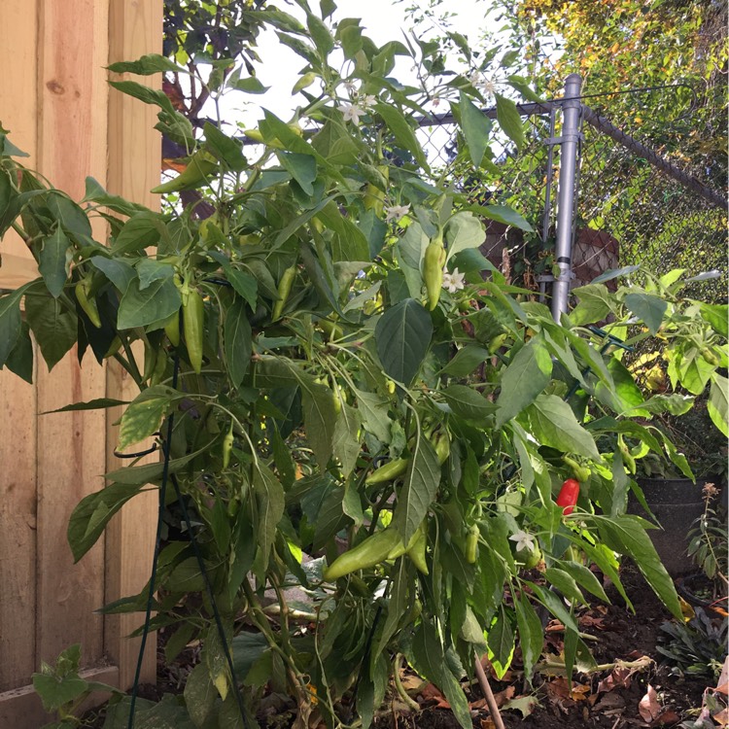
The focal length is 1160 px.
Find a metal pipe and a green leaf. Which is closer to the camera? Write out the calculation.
Metal pipe: at (566, 192), depth ~ 294.8 cm
Green leaf: at (417, 489), depth ~ 113.3 cm
Depths: 113.3 < 294.8
Closer: green leaf
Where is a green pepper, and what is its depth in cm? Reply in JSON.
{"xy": [193, 327], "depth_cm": 110.9}
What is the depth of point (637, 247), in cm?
412.9
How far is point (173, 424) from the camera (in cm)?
133.8
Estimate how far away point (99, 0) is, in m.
1.850
